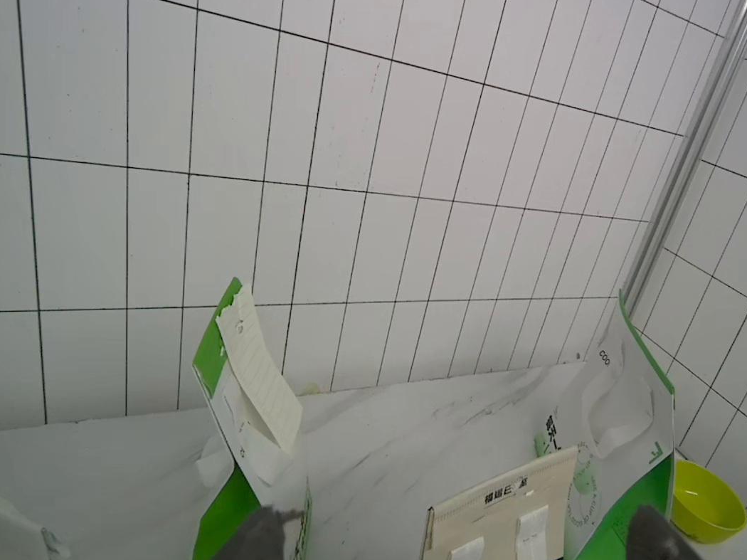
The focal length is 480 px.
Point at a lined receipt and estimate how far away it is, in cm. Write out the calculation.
Location: (260, 379)
Edges: (230, 305), (292, 447)
Apparent size = sqrt((292 - 230)^2 + (447 - 305)^2) = 155 px
True size: about 13.0 cm
Depth = focal length * true size / apparent size = 480 * 13.0 / 155 = 40.3 cm
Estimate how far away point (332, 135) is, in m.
0.584
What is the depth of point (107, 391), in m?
0.588
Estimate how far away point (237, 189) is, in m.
0.561
